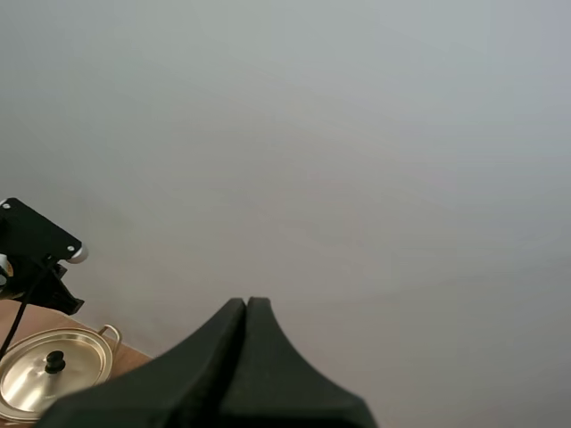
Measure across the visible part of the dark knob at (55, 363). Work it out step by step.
Real size ≈ 3.5 cm
Opposite edges: (55, 350), (55, 373)
Size in the image = 373 − 350 = 23 px
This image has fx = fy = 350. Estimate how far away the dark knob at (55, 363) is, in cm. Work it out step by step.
Depth = focal length × real size ÷ size in the image = 350 × 3.5 ÷ 23 = 53.3 cm
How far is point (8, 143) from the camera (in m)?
0.584
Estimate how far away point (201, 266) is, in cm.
56.5
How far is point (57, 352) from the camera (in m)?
0.548
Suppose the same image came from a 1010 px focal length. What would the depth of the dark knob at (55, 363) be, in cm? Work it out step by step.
Depth = focal length × real size ÷ size in the image = 1010 × 3.5 ÷ 23 = 153.7 cm
